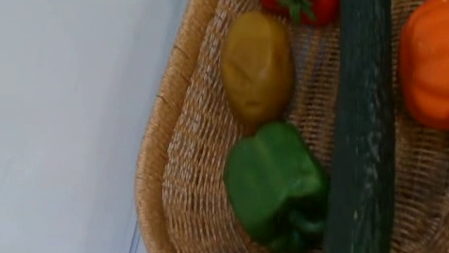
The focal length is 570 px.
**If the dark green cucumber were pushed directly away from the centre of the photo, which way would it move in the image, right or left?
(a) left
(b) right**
(b) right

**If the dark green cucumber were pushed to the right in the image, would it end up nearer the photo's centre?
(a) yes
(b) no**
(b) no

